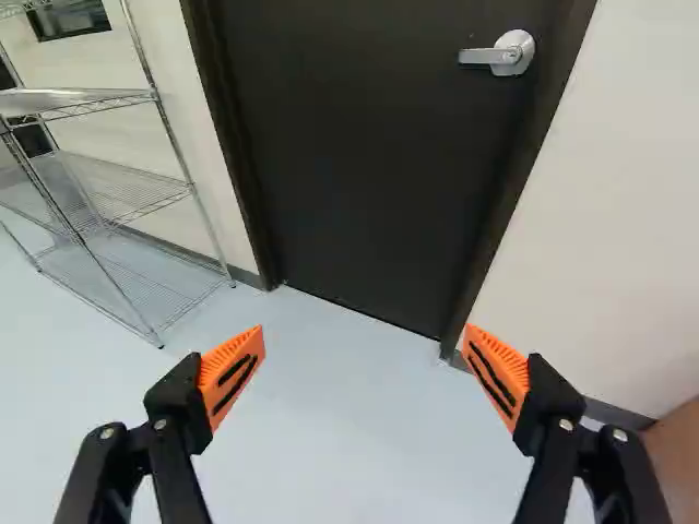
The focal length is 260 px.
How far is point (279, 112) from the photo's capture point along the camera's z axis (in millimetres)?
863

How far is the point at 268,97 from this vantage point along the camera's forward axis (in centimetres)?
84.9

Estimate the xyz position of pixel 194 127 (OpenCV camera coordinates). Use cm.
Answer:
(-60.4, -54.4, 96.3)

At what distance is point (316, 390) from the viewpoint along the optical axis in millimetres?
962

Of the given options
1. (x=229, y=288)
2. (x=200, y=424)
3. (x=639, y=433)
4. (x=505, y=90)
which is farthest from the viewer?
(x=229, y=288)

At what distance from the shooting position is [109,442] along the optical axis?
0.097 meters

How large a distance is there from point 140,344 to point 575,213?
1579mm

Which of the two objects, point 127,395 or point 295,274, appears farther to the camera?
point 295,274

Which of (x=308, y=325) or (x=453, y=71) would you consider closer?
(x=453, y=71)

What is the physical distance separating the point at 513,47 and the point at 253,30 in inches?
27.67

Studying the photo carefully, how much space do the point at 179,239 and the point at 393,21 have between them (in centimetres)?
148.2

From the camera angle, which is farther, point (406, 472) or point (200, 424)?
point (406, 472)

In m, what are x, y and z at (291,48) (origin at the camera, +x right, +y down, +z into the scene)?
(-0.190, -0.641, 0.735)

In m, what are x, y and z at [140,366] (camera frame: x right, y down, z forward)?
(-0.853, 0.364, 1.017)

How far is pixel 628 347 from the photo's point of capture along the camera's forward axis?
743mm

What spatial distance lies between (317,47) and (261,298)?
103.5 centimetres

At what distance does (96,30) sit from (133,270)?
3.593ft

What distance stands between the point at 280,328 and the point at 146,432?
44.06 inches

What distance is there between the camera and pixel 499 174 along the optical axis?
2.256 ft

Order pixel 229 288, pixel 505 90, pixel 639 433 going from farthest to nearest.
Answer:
pixel 229 288 → pixel 639 433 → pixel 505 90

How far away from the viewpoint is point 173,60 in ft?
2.716

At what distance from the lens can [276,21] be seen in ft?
2.309

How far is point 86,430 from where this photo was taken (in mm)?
830
